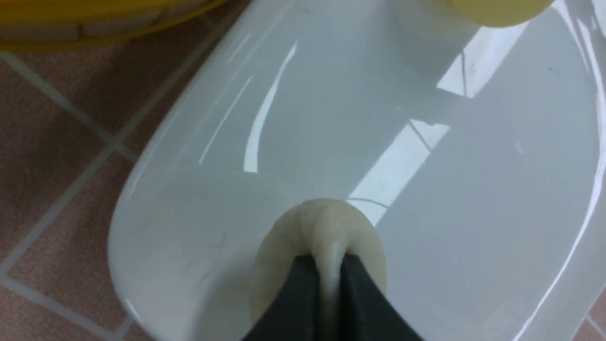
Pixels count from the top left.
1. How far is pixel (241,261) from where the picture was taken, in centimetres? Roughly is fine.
The distance from the camera to pixel (241,261) is 15 cm.
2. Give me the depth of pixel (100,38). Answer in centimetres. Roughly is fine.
In this image, the depth of pixel (100,38) is roughly 12 cm.
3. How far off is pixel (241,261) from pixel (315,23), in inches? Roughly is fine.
The actual distance between pixel (315,23) and pixel (241,261) is close to 3 in.
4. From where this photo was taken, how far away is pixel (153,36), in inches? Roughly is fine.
The z-distance from the camera to pixel (153,36) is 5 in.
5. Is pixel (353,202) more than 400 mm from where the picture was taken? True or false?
false
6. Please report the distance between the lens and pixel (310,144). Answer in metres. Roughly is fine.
From where the picture was taken, pixel (310,144) is about 0.16 m away.
